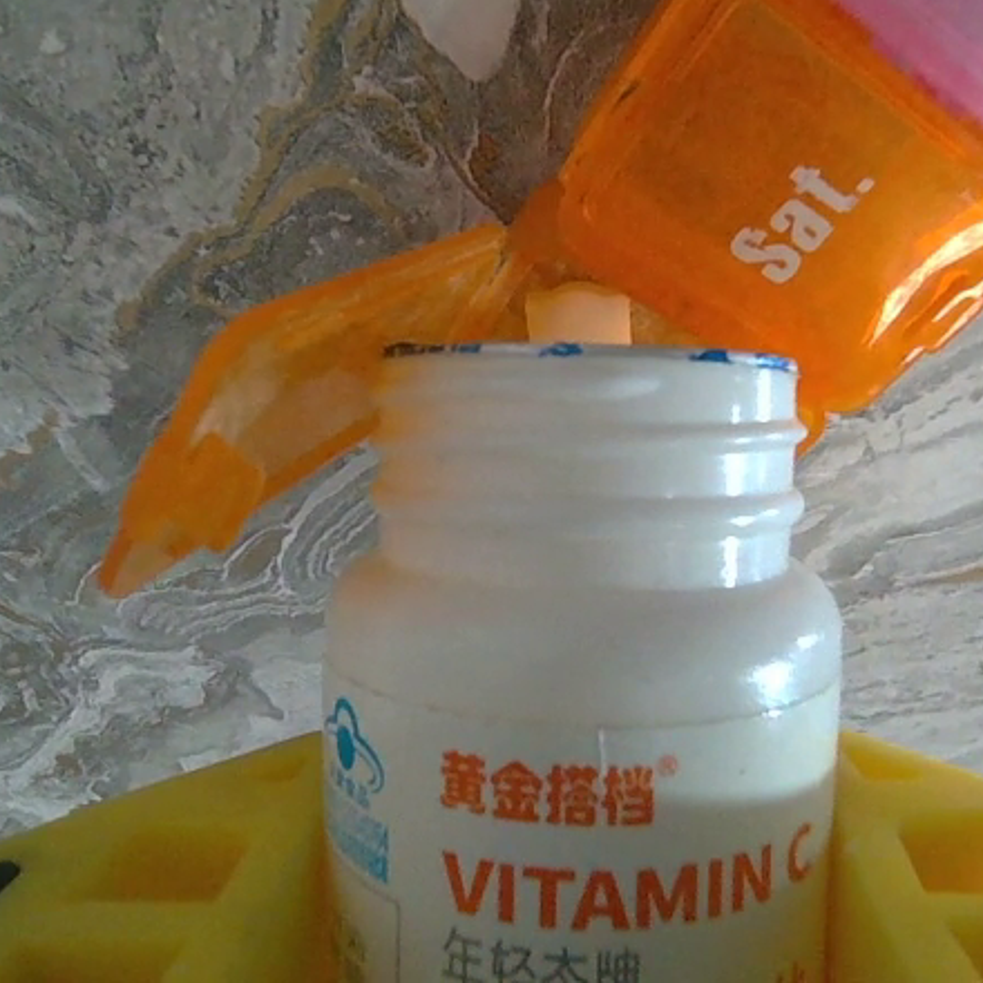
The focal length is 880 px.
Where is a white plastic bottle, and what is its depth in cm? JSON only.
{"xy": [581, 649], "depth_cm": 6.1}
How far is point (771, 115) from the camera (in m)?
0.07
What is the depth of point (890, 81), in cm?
7.2
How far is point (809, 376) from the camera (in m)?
0.09
